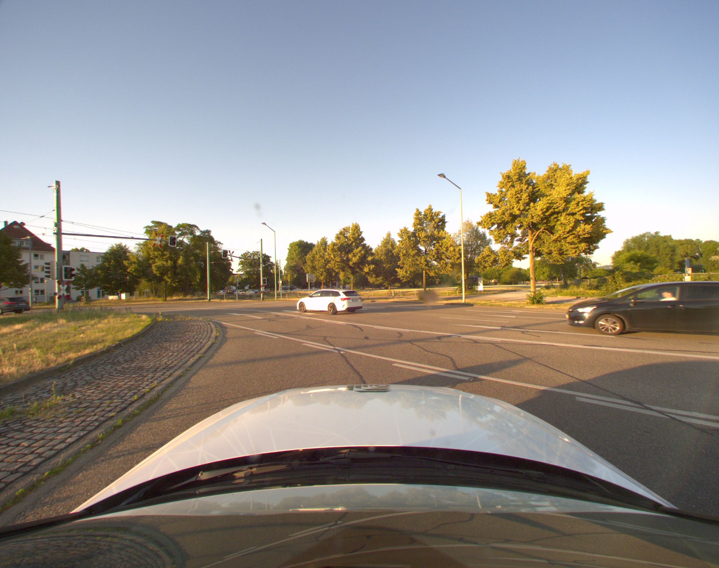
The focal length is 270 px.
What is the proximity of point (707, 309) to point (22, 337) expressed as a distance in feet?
62.8

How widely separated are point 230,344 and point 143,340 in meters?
2.79

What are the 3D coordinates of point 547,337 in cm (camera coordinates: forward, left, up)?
(776, -529, -156)

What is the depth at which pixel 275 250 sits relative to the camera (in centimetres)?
3757

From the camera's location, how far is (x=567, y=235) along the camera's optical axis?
1582 cm

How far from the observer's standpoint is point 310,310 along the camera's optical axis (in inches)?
655

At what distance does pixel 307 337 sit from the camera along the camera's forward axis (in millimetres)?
8161

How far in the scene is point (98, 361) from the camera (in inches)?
212

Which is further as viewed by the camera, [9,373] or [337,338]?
[337,338]

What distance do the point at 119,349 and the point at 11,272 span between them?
157 ft

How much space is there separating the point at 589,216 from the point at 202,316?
82.9 ft

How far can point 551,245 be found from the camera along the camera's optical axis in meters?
17.7

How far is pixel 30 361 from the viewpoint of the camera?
502 centimetres

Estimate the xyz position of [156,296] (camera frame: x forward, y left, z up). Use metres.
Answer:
(49.26, 38.11, -2.58)

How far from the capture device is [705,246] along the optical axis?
68.7 meters

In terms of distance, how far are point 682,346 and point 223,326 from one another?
14.2 m

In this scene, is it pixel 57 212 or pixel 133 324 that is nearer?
pixel 133 324

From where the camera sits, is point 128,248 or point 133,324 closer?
point 133,324

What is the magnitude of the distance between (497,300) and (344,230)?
64.6 feet

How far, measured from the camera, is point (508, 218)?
59.7ft

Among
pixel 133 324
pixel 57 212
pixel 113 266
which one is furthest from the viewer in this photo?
pixel 113 266

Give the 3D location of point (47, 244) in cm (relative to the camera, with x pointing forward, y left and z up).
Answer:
(6604, 7789, 922)

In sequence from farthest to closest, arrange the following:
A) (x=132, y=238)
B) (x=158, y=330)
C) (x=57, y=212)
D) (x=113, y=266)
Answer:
(x=113, y=266) → (x=132, y=238) → (x=57, y=212) → (x=158, y=330)
